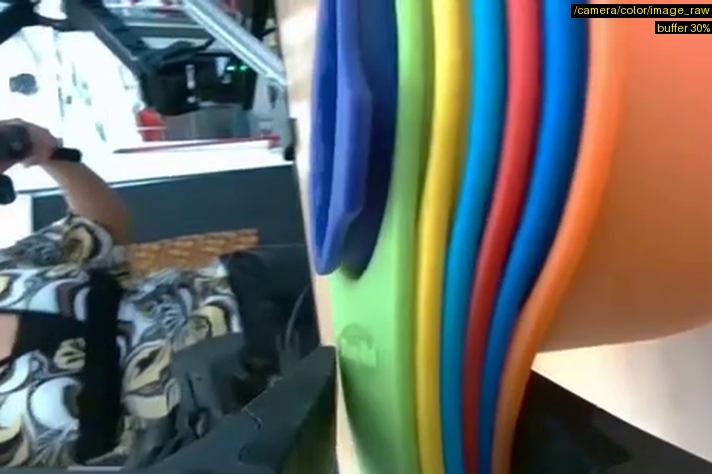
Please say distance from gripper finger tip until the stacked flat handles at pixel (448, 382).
Around 0.039 metres
